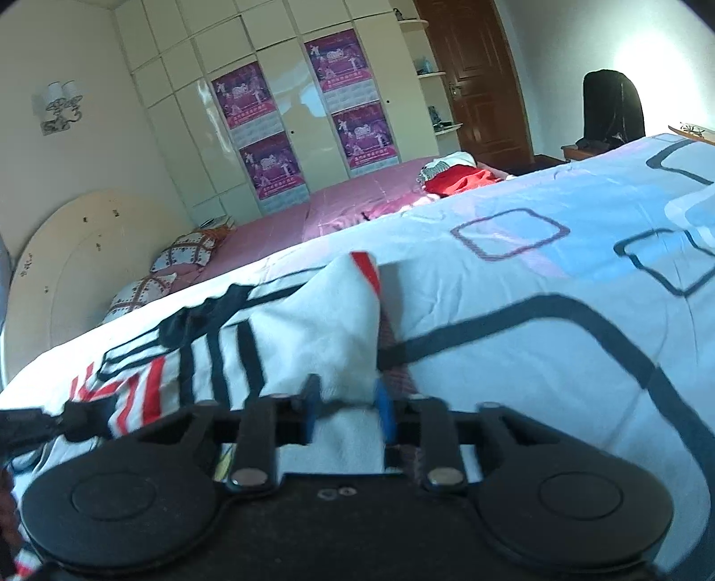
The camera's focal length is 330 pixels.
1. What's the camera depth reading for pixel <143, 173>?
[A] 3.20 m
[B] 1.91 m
B
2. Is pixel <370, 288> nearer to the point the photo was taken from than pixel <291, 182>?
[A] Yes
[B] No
A
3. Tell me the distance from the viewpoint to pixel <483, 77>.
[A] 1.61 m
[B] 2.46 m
B
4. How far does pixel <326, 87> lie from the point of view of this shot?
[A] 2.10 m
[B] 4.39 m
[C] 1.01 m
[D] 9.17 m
A
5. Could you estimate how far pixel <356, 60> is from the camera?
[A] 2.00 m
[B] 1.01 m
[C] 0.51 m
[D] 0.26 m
A
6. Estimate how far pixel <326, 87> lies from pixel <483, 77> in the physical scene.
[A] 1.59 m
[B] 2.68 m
A
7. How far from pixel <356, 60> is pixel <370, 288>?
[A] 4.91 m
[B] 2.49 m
B
